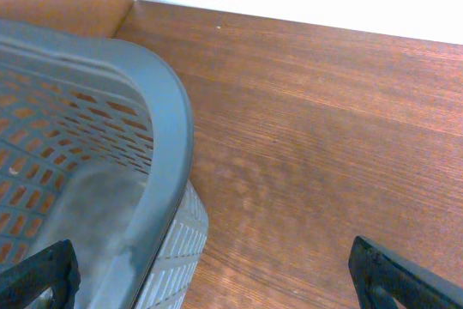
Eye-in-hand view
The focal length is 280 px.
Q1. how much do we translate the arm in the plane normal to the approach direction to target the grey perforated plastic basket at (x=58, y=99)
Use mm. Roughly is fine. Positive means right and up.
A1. [-138, +9]

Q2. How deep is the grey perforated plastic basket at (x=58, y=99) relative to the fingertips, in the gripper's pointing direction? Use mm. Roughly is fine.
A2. 169

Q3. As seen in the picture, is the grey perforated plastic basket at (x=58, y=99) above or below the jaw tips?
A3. above

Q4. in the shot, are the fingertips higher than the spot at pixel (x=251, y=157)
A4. no

